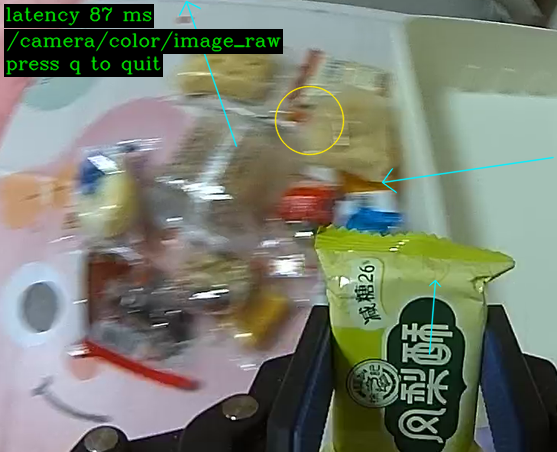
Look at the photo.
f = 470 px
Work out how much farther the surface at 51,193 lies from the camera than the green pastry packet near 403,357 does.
around 28.1 cm
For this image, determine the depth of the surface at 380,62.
around 44.1 cm
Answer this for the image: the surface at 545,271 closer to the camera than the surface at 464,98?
yes
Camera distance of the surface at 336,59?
around 44.2 cm
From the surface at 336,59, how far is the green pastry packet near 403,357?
around 38.6 cm
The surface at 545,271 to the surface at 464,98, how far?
around 18.5 cm
